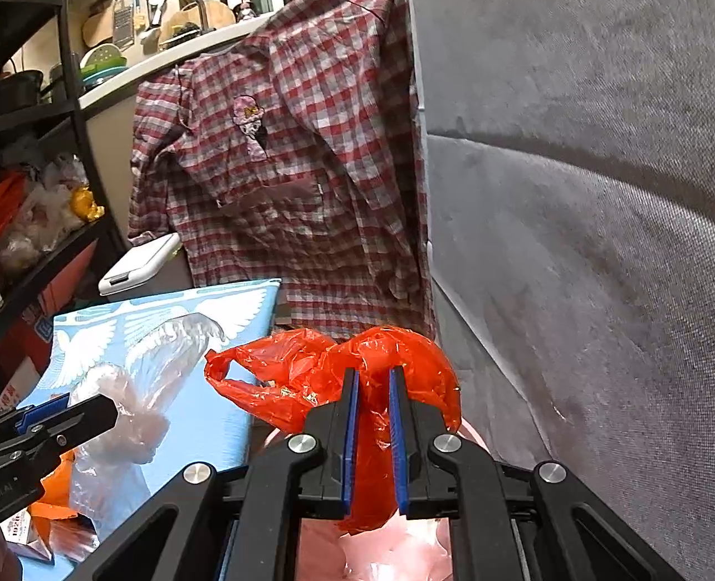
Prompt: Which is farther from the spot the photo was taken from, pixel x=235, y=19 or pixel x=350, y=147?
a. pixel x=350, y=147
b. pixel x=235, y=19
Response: b

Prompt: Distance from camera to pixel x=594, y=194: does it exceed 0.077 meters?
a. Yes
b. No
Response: a

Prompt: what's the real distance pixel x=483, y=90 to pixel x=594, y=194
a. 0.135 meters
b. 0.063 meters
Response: a

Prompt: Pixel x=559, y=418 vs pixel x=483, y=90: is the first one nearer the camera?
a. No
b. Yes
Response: b

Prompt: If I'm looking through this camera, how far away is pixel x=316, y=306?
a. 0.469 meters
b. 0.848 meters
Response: b

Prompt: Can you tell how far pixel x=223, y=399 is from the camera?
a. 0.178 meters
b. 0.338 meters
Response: b

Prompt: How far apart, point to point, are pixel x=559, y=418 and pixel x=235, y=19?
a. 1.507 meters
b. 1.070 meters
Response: a

